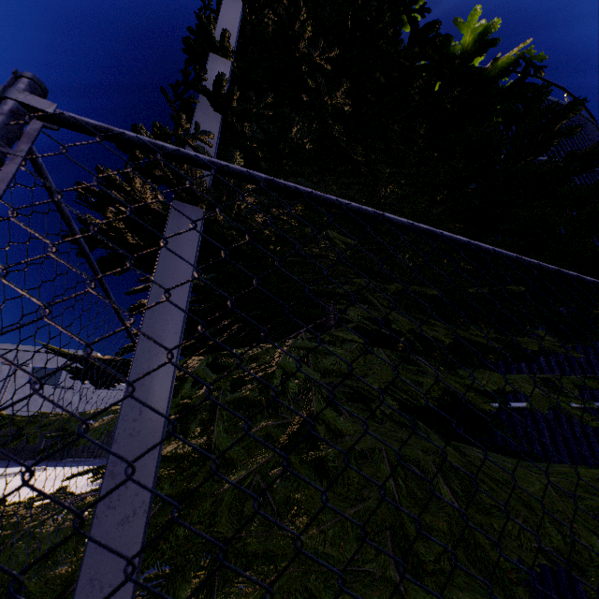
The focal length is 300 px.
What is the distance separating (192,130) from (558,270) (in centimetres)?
222

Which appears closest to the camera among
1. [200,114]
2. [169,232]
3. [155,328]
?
[155,328]

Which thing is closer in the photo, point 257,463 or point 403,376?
point 257,463

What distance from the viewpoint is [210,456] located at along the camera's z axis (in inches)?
23.0

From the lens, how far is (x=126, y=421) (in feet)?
3.90

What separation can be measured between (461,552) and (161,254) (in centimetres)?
253

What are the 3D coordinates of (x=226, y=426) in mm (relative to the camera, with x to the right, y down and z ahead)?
(-634, 1095, 2586)

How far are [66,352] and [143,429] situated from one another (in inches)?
78.1

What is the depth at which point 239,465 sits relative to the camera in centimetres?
228

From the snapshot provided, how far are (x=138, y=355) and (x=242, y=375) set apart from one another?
1009 millimetres

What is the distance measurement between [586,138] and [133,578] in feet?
43.8

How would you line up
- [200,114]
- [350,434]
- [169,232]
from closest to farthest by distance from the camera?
[169,232] → [200,114] → [350,434]

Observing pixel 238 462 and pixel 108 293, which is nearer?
pixel 108 293

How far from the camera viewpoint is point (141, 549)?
0.49m

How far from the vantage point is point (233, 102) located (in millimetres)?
2014

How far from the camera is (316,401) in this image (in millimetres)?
2539

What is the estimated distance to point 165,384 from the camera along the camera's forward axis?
1291 millimetres

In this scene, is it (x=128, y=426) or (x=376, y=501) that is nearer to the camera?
(x=128, y=426)

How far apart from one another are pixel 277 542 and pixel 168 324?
48.5 inches

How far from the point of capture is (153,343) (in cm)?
134

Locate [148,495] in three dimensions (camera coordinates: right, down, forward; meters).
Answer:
(-0.56, 0.73, 1.12)

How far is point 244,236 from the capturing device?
6.90ft

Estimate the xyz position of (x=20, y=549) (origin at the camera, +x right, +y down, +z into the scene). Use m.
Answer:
(-1.36, 1.22, 1.46)
